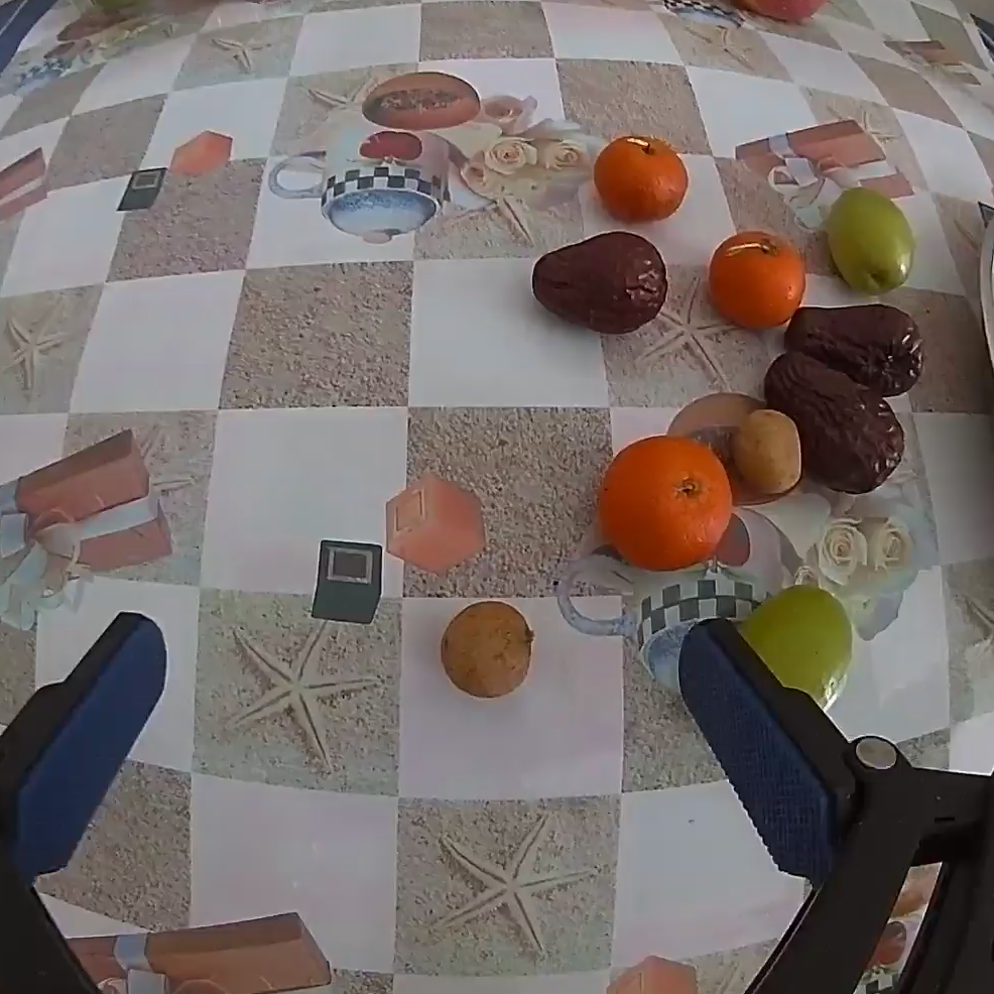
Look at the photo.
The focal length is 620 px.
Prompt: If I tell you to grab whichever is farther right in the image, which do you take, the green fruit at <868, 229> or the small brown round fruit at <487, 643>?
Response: the green fruit

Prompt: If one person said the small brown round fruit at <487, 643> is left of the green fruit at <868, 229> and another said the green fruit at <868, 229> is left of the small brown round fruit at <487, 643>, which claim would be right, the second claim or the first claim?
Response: the first claim

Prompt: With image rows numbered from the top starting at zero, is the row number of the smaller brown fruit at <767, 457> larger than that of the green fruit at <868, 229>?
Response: yes

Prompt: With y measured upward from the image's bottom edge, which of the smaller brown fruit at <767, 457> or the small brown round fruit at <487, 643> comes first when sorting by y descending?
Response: the smaller brown fruit

